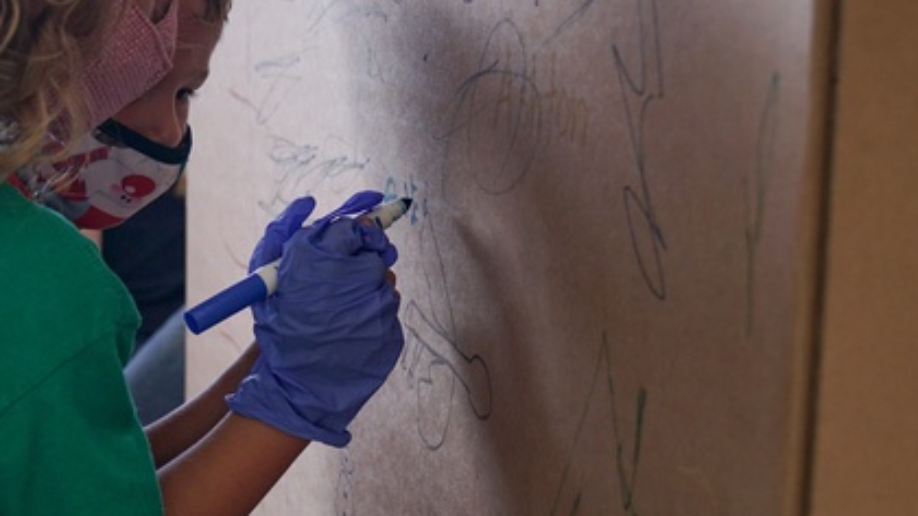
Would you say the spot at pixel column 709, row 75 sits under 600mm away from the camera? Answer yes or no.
No
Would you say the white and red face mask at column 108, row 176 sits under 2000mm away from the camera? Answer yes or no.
Yes
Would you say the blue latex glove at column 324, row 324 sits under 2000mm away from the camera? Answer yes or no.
Yes
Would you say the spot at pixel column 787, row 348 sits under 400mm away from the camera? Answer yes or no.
No
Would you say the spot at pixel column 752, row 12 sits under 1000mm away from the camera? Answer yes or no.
Yes
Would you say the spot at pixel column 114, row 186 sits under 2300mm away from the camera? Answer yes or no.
Yes
